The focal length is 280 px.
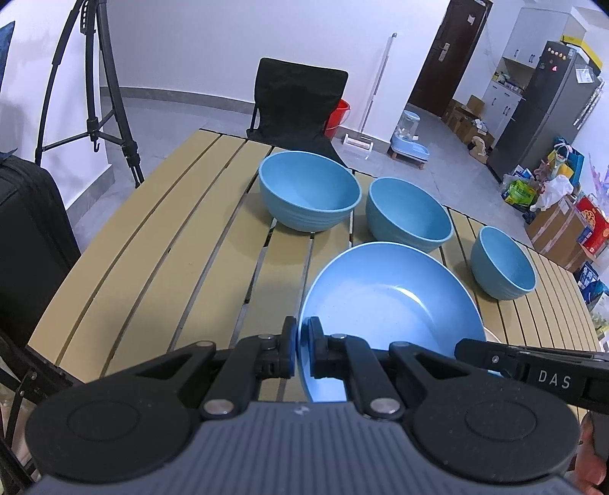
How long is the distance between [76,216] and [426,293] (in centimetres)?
122.0

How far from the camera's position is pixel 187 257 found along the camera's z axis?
33.5 cm

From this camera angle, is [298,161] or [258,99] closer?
[298,161]

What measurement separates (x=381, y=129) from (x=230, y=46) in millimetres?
1181

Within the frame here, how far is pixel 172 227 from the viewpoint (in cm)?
36.0

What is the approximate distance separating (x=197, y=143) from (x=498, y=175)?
3.00 metres

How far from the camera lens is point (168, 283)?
304 millimetres

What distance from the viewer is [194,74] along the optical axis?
5.323 ft

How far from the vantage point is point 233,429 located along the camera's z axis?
0.05 meters

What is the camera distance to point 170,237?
0.35 m

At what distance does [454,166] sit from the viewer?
2.21 metres

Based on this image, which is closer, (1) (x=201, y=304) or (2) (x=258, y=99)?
(1) (x=201, y=304)

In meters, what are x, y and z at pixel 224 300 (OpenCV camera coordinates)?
(-0.091, 0.053, 0.311)

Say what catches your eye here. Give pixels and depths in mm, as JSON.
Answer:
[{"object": "tan slatted table", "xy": [160, 243], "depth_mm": 338}]

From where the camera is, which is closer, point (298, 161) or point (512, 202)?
point (298, 161)

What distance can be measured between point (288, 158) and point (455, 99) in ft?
13.78

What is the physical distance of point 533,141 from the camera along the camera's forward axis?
74.55 inches

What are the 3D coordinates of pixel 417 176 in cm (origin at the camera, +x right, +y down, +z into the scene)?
(76.5, -52.7, 178.3)
